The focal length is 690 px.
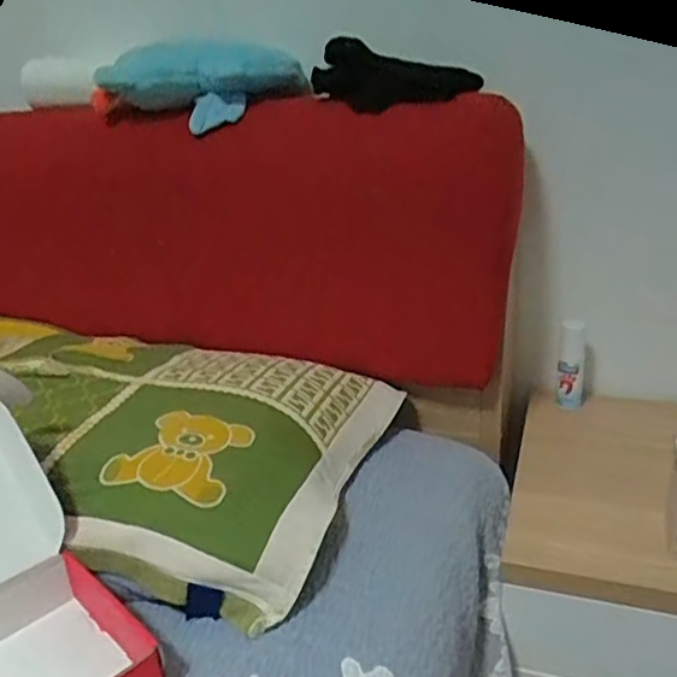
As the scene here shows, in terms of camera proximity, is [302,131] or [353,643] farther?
[302,131]

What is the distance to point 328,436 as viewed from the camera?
725mm

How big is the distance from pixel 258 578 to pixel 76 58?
609 mm

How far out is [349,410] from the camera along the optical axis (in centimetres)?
78.4

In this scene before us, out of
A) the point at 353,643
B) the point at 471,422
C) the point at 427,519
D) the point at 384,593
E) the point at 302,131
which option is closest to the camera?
the point at 353,643

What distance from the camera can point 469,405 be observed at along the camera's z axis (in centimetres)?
87.4

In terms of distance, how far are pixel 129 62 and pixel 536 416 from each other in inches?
26.48

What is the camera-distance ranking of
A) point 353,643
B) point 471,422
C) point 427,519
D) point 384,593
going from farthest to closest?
point 471,422, point 427,519, point 384,593, point 353,643

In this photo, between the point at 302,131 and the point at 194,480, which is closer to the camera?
the point at 194,480

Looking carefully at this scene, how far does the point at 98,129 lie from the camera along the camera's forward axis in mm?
838

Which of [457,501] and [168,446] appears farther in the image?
[457,501]

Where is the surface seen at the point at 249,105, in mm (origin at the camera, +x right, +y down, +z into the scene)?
(-100, -264, 780)

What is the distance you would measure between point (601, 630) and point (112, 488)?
0.468 meters

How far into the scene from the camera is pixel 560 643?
670 mm

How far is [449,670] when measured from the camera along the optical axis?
54.5cm

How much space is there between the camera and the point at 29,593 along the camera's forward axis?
55.9cm

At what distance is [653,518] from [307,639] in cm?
39.9

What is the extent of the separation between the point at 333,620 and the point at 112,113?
1.999 ft

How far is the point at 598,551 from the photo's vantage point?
66.8 cm

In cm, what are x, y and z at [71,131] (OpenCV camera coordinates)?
(-33.7, -26.1, 87.1)

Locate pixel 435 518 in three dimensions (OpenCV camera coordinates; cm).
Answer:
(9.9, 18.3, 70.2)

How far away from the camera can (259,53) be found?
74.2 cm

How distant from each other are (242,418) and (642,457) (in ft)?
1.648
